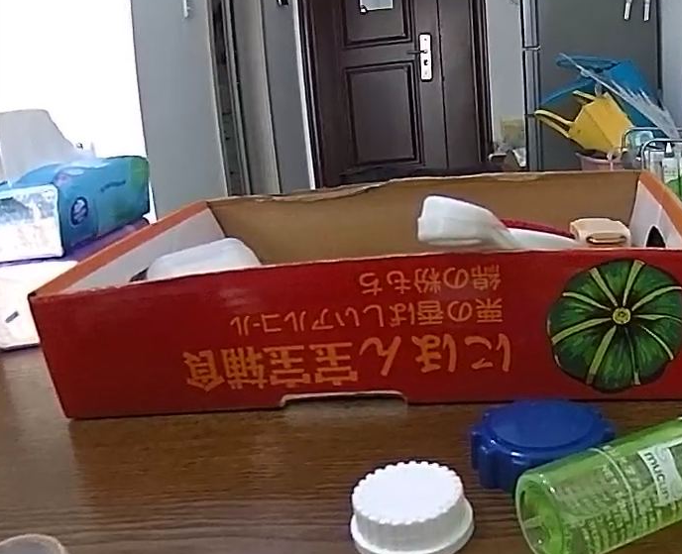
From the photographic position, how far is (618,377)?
0.292 metres

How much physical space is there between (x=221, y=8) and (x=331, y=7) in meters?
1.060

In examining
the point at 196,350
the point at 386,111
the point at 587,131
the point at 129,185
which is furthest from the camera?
the point at 386,111

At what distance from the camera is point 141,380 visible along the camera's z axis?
0.352 m

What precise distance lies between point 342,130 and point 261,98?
2.685 feet

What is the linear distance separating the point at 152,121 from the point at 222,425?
268.0 centimetres

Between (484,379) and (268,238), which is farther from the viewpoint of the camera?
(268,238)

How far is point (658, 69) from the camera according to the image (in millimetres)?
2719

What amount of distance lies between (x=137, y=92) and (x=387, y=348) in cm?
263.6

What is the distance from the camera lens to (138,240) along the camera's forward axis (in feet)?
1.513

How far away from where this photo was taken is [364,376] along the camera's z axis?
322 millimetres

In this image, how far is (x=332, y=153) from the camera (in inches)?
188.35

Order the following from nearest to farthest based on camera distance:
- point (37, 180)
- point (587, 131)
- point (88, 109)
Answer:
point (37, 180) < point (587, 131) < point (88, 109)

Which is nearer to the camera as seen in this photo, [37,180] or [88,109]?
[37,180]

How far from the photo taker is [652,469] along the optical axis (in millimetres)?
196

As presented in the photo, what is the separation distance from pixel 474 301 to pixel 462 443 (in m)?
0.058

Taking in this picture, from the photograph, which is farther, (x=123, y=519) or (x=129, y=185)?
(x=129, y=185)

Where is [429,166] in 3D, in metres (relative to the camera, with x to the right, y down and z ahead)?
(0.538, -0.714, 4.684)

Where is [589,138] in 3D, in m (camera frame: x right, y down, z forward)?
(0.851, -0.523, 2.517)

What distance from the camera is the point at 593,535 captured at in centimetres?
18.8

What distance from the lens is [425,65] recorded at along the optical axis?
451.8cm

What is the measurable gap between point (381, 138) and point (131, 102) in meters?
2.260

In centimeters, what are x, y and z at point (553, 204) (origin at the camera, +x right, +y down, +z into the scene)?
(14.2, -5.2, 49.1)
